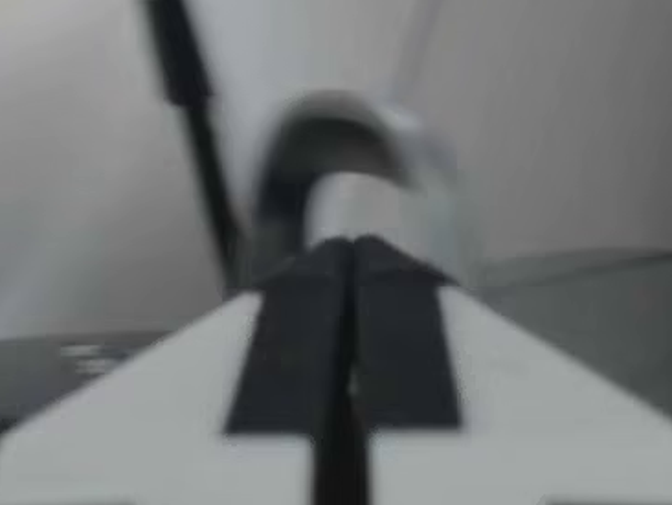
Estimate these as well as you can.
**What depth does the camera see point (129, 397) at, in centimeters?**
roughly 7.8 centimeters

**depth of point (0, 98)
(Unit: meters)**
roughly 0.934 meters

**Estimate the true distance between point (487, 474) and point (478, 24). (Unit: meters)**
roughly 0.635 meters

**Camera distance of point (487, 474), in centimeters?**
roughly 6.8 centimeters

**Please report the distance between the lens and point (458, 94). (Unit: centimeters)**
roughly 70.9 centimeters

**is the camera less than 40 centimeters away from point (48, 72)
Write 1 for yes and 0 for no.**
0

